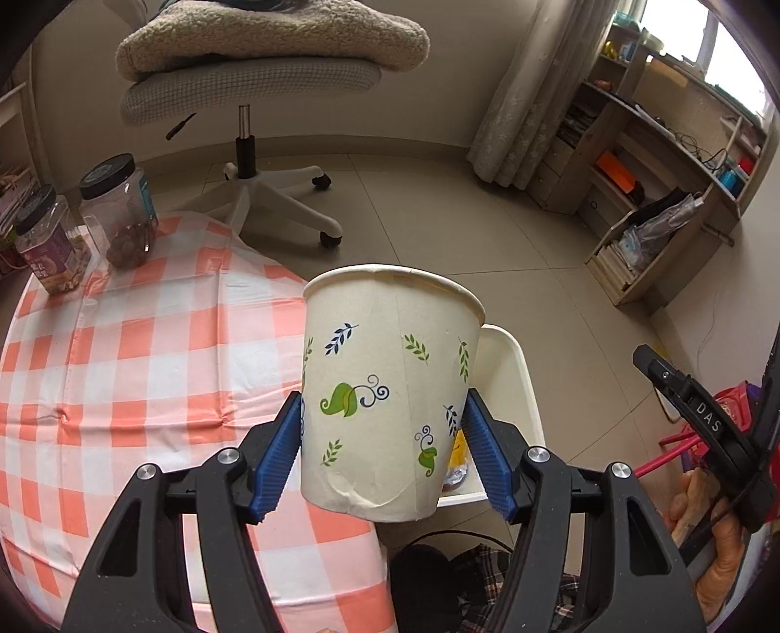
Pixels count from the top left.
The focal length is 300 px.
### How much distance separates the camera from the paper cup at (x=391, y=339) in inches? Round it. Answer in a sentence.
The distance between the lens and the paper cup at (x=391, y=339) is 4 inches.

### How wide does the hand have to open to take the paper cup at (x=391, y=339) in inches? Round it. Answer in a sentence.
The real-world width of the paper cup at (x=391, y=339) is close to 2 inches.

